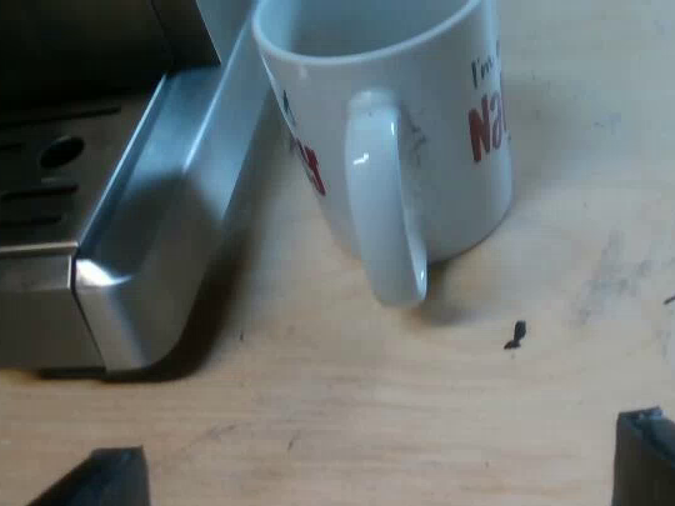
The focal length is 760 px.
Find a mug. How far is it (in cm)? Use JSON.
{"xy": [424, 136], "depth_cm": 25.4}
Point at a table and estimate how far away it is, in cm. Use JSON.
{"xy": [335, 425], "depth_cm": 26.4}
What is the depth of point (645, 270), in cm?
27.9
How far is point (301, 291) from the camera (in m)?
0.309
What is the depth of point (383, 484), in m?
0.246
